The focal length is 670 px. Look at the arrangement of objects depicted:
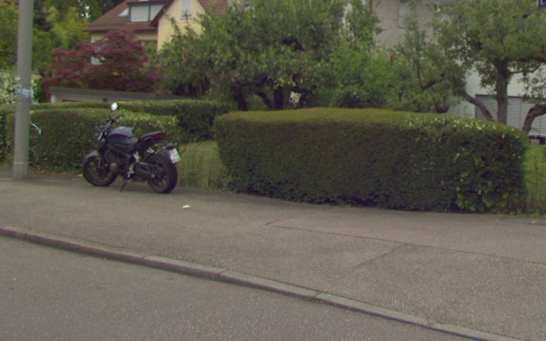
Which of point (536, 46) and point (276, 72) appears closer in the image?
point (536, 46)

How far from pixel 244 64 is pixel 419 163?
17.1ft

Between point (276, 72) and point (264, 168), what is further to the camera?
point (276, 72)

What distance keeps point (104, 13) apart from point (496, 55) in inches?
2732

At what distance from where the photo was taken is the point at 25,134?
41.2 feet

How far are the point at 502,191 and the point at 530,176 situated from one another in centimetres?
41

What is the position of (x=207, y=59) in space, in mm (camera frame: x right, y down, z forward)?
(-1199, -1980, 12243)

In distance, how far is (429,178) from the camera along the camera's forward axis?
8481 mm

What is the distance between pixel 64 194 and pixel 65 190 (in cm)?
37

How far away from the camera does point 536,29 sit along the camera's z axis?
12200 mm

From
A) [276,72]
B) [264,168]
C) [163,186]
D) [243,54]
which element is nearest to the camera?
[264,168]

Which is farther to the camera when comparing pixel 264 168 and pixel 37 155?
pixel 37 155

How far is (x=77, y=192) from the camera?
10.9 meters

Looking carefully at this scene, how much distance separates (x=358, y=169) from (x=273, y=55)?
3785 millimetres

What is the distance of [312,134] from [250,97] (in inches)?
223

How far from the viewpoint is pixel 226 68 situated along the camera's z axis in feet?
39.0

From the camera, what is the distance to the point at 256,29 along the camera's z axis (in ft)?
41.2

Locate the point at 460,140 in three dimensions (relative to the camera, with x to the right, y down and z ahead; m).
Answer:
(2.33, -0.36, 8.21)

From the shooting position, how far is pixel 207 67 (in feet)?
40.7

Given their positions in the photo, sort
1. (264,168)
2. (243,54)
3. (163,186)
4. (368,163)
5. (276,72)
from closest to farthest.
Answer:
1. (368,163)
2. (264,168)
3. (163,186)
4. (276,72)
5. (243,54)

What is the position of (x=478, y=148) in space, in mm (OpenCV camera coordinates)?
(2544, -253, 8201)

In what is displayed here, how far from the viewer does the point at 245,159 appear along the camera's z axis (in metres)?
10.3

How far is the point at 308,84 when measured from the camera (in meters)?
12.6
